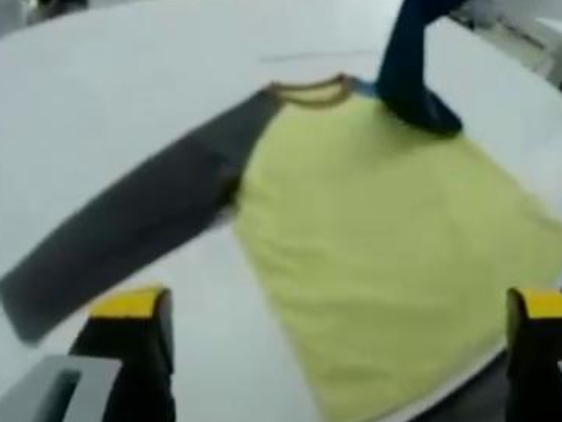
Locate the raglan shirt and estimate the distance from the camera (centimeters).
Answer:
(393, 242), 31.0 centimeters

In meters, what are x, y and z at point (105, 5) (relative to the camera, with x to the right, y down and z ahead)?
(-1.309, -1.322, 1.713)

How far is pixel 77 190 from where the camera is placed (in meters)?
0.333

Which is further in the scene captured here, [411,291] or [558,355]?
[411,291]

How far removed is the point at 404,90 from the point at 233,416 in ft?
1.370

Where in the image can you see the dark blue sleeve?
(407,50)

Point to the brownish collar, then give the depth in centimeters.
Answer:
[316,91], 48.0 centimeters

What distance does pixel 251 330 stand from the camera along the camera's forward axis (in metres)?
0.255

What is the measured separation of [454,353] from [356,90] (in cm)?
41.2

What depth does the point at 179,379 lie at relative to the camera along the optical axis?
224 mm

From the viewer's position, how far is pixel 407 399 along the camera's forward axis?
0.702 feet

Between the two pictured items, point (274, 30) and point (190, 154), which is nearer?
point (190, 154)

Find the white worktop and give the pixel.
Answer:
(16, 127)

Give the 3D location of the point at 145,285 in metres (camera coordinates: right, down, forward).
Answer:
(-0.123, 0.070, 0.273)

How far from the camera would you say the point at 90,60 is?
1.779 ft

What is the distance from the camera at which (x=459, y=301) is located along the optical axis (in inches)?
10.47

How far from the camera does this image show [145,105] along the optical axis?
44.5 centimetres

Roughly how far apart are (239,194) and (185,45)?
1.403 feet

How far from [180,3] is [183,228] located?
2.621 feet

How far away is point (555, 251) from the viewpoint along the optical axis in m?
0.291

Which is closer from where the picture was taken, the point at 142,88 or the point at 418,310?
the point at 418,310
